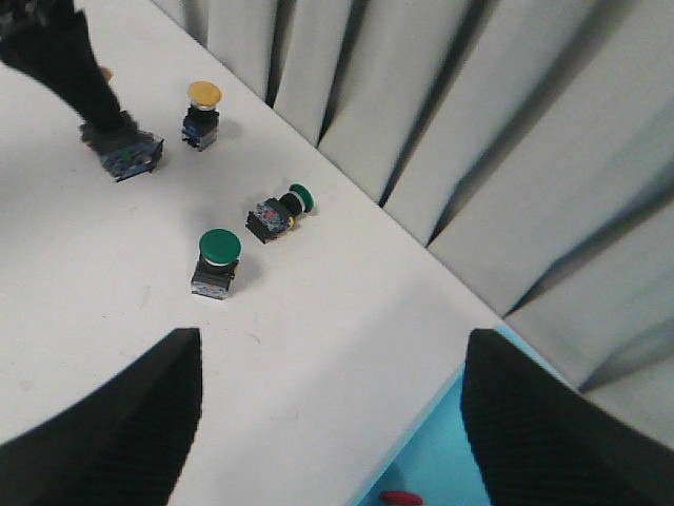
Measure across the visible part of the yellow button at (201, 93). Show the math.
True size ≈ 3.6 cm
Edges: (189, 93), (221, 93)
Apparent size = 221 - 189 = 32 px
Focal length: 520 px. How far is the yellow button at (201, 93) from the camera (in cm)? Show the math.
Depth = focal length · true size / apparent size = 520 · 3.6 / 32 = 58.5 cm
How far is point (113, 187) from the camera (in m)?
0.575
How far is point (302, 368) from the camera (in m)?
0.517
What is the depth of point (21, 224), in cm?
51.6
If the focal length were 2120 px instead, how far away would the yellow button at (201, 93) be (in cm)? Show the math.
Depth = focal length · true size / apparent size = 2120 · 3.6 / 32 = 238.5 cm
